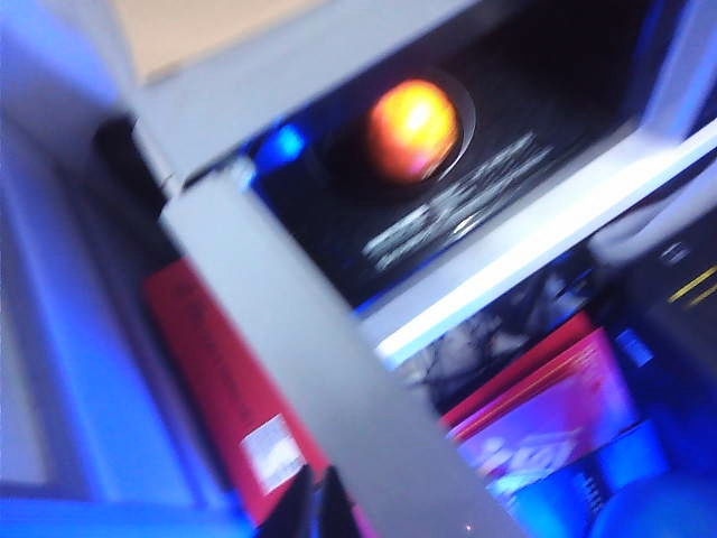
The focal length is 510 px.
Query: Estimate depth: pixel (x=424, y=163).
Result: 41.5cm
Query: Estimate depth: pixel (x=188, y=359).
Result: 61.4cm
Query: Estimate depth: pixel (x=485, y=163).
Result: 44.3cm
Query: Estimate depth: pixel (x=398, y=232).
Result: 42.9cm
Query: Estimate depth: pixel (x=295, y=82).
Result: 22.9cm
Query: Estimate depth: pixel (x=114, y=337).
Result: 51.5cm
